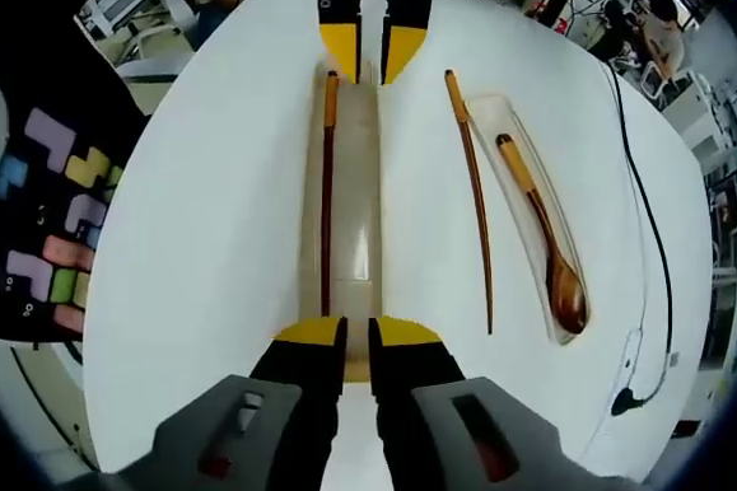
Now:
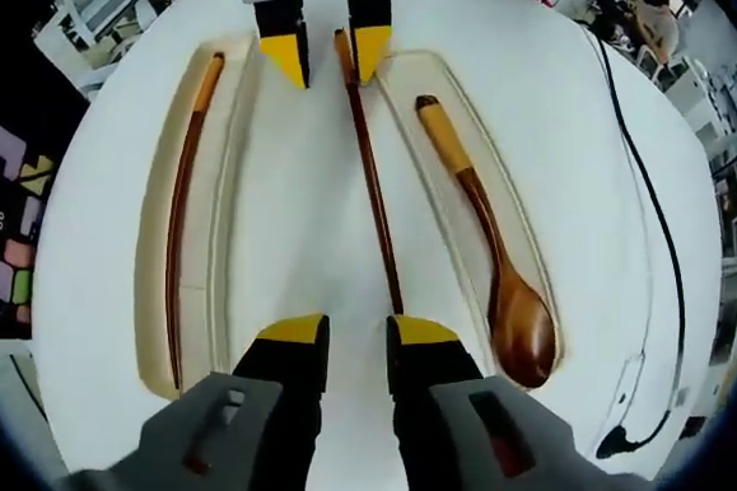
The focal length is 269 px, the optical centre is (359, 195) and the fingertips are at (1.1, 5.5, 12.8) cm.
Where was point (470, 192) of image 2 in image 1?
[535, 205]
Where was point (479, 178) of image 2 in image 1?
[540, 196]
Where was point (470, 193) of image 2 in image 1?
[535, 206]
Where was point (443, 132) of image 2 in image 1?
[516, 162]
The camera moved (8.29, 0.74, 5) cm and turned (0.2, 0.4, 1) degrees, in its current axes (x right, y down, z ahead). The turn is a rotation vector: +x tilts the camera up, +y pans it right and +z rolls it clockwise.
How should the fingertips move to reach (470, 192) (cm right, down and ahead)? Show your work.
Same point in image 1: (535, 205)
Lens distortion: too large to triangulate
Estimated depth ≈ 13.5 cm
Right of the camera ≈ 5.9 cm
Down from the camera ≈ -0.1 cm
Offset = (right, down, depth) - fingertips = (5.9, -0.1, 13.5) - (1.1, 5.5, 12.8) = (4.8, -5.6, 0.7) cm
Is that point where the fingertips would close? no
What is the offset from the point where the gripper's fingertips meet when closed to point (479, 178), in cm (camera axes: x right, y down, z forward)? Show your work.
Same point in image 1: (540, 196)
Lens distortion: too large to triangulate
Estimated depth ≈ 13.6 cm
Right of the camera ≈ 6.5 cm
Down from the camera ≈ -0.9 cm
Offset = (right, down, depth) - fingertips = (6.5, -0.9, 13.6) - (1.1, 5.5, 12.8) = (5.4, -6.4, 0.8) cm
Is that point where the fingertips would close? no
